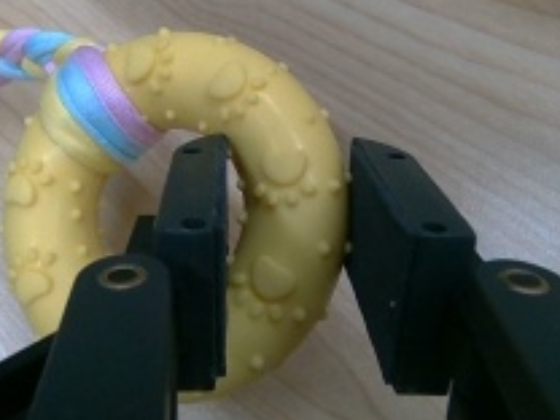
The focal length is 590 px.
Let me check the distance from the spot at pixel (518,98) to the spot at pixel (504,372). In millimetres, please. 106 mm
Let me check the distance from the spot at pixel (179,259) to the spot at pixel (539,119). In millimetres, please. 112 mm
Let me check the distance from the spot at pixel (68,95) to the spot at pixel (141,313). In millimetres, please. 47 mm
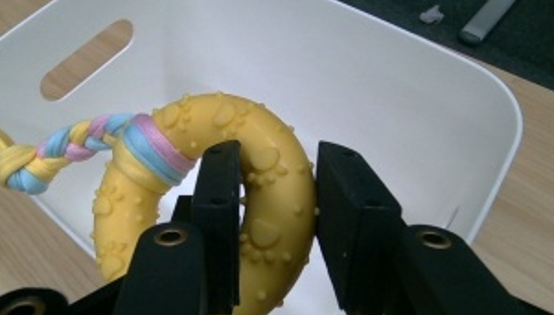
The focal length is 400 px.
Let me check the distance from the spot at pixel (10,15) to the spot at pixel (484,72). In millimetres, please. 504 mm
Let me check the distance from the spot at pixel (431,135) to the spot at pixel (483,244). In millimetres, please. 114 mm
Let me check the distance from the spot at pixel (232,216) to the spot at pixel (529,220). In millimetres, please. 319 mm
